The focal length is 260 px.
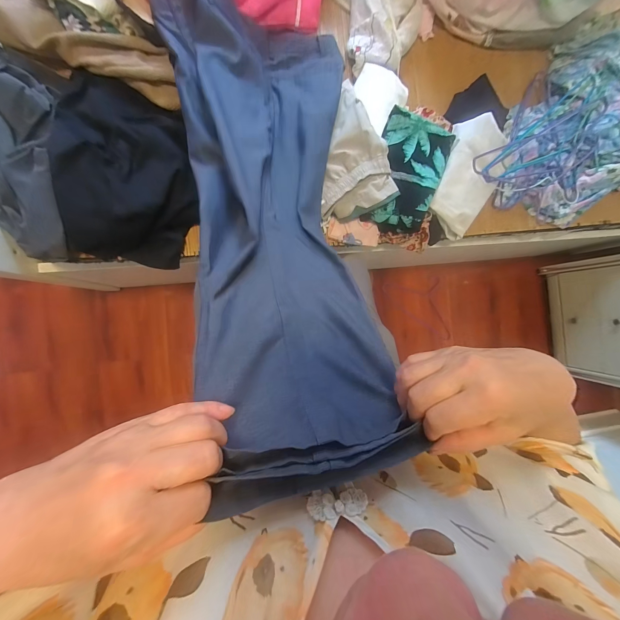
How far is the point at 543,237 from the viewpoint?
819mm

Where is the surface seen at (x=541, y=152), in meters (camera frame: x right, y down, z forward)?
(0.649, -0.442, 0.736)

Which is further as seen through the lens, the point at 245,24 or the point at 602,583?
the point at 245,24

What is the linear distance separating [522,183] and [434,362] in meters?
0.821

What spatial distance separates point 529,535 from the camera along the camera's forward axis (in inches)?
7.60

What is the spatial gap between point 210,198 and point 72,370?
0.913 m

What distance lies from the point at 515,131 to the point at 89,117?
1066mm

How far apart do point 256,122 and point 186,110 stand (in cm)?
13.2

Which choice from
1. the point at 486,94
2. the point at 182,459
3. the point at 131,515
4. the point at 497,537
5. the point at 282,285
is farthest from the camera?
the point at 486,94

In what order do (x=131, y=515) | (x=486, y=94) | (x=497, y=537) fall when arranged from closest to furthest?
(x=131, y=515), (x=497, y=537), (x=486, y=94)

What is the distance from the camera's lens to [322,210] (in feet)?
1.980

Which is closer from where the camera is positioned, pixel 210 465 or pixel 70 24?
pixel 210 465

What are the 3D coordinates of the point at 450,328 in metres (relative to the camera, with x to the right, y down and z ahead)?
(0.618, 0.079, 1.153)

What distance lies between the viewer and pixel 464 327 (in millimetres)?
1161

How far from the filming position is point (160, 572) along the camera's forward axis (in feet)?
0.599

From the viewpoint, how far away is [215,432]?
0.592 feet

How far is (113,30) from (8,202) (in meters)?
0.413

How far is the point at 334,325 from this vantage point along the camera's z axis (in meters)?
0.338

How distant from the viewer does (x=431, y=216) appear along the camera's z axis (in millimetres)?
658

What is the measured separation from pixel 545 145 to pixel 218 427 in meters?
1.057

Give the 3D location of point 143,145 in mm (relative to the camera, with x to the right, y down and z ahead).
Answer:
(-343, -339, 541)

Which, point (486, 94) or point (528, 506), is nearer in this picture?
point (528, 506)

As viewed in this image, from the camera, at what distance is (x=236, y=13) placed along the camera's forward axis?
0.561 meters
